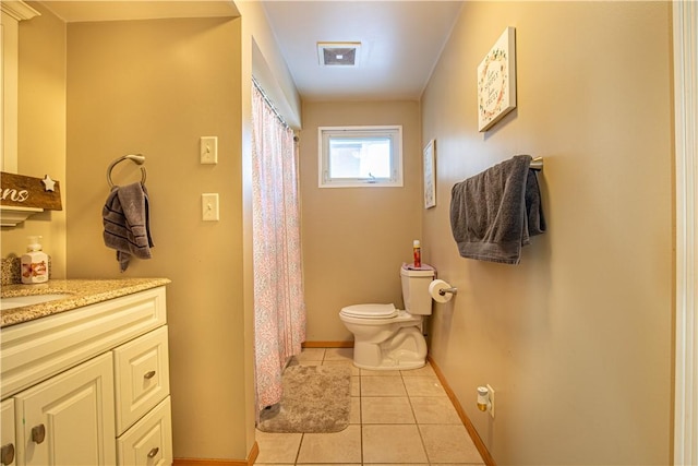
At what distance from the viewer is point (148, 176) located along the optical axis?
1.35 meters

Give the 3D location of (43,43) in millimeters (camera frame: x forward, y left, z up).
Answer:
(1276, 1286, 798)

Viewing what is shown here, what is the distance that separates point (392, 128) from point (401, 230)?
3.17 ft

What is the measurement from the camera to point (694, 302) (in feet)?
1.72

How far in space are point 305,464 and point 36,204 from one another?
62.0 inches

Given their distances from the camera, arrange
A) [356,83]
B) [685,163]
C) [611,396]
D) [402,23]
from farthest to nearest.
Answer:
1. [356,83]
2. [402,23]
3. [611,396]
4. [685,163]

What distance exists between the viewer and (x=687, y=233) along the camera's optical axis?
20.8 inches

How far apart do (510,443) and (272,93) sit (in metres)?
2.22

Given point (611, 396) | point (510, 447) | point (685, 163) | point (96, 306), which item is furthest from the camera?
point (510, 447)

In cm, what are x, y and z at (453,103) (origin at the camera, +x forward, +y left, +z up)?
(181, -62, 77)

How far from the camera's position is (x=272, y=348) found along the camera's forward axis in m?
1.76

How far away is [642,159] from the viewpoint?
616 millimetres

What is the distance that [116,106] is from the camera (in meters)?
1.36

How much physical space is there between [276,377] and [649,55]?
1.94 meters

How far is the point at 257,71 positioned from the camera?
5.66ft

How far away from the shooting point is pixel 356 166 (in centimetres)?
288

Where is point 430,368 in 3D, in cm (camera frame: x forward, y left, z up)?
(235, -63, -105)

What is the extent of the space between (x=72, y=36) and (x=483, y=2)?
6.09 ft

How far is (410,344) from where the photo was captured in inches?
95.8

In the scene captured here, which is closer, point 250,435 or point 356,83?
point 250,435

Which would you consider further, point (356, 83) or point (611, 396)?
point (356, 83)

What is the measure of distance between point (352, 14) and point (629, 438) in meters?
2.04

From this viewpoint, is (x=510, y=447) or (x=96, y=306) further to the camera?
(x=510, y=447)
